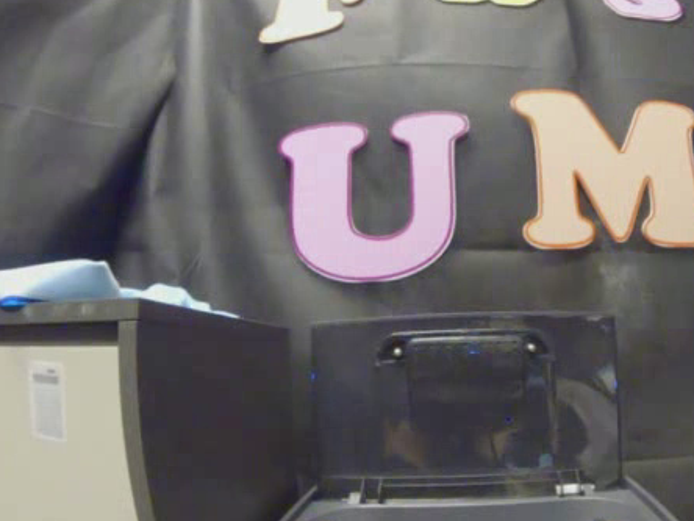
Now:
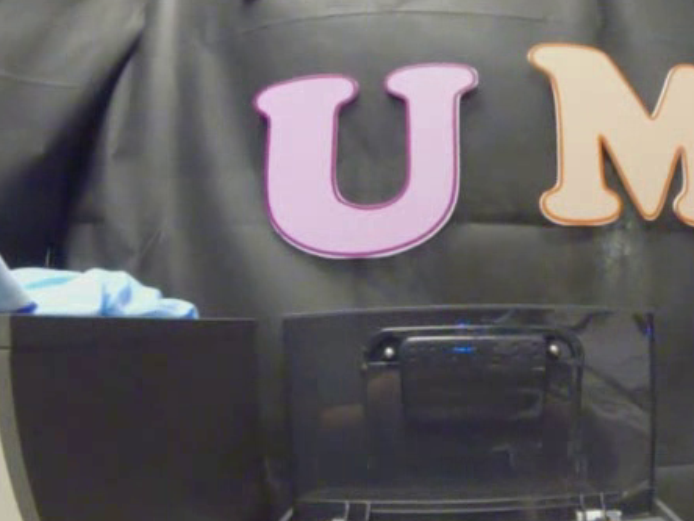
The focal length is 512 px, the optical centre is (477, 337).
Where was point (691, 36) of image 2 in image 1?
[659, 72]
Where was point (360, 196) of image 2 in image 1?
[371, 228]
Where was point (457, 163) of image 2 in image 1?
[453, 199]
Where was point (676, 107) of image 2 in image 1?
[643, 141]
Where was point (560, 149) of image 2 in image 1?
[540, 184]
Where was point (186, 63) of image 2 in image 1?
[215, 108]
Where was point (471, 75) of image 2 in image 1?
[463, 122]
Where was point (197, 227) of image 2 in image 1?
[231, 256]
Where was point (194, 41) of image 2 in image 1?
[221, 88]
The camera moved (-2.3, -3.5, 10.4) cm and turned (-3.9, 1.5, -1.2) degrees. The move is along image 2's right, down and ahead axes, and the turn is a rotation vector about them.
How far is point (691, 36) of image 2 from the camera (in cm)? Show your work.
Match in image 1: (659, 72)
Lens distortion: too large to triangulate
Depth by eye ≈ 63.3 cm
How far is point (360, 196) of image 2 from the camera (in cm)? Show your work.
Match in image 1: (371, 228)
Lens distortion: too large to triangulate
Depth by eye ≈ 61.5 cm
